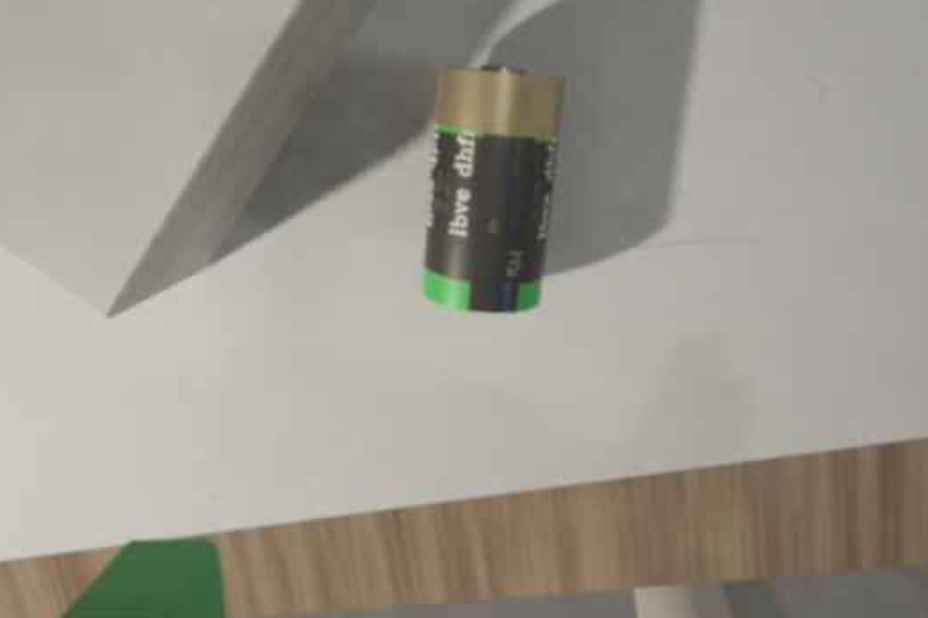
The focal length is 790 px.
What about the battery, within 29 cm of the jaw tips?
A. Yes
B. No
A

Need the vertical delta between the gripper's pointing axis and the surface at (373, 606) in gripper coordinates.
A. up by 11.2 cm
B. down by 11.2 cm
B

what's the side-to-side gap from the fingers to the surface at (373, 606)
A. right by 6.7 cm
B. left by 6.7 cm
B

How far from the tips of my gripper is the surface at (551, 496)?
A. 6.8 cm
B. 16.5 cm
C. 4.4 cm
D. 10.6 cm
B

